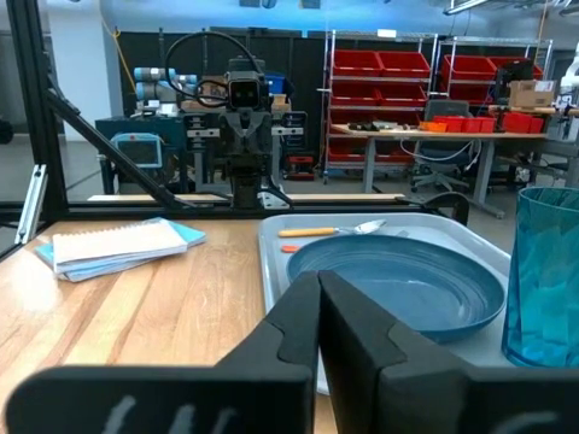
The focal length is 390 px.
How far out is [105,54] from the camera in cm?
385.8

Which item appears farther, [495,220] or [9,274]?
[495,220]

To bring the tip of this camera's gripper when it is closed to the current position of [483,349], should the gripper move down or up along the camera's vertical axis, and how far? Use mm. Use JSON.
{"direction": "down", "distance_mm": 108}

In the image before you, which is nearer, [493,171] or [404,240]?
[404,240]

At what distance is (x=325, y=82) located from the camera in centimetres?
397.6

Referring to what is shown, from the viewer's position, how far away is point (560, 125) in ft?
10.862

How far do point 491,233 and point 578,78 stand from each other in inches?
49.35

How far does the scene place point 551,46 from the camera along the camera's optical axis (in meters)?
4.604

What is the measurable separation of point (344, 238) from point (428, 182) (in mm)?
3976

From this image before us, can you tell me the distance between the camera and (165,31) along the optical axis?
3933mm

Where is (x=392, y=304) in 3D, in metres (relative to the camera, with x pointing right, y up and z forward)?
(0.119, -0.101, 0.456)

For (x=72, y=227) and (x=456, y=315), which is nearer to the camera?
(x=456, y=315)

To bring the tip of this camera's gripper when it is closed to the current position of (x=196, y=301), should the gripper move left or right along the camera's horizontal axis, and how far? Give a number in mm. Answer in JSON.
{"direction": "left", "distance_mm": 114}

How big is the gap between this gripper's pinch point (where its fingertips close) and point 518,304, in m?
0.324

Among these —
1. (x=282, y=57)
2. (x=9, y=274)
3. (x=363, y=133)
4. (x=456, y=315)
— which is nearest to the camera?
(x=456, y=315)

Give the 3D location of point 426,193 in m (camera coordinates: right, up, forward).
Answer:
(1.416, 0.243, 4.120)

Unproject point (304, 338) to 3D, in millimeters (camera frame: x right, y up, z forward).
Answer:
(3, -21, 67)

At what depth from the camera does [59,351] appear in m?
0.354

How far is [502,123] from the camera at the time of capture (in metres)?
3.266

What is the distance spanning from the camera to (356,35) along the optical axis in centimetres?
398.6

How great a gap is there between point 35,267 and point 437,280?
53.3cm

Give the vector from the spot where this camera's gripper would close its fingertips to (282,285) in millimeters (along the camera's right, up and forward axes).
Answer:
(-15, -64, 373)

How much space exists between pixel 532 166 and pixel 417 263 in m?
3.723

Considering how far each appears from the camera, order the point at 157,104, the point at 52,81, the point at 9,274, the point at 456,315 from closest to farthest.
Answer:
the point at 456,315, the point at 9,274, the point at 52,81, the point at 157,104

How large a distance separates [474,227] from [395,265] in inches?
116.09

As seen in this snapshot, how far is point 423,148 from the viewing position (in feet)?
12.725

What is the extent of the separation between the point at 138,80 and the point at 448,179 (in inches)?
123.45
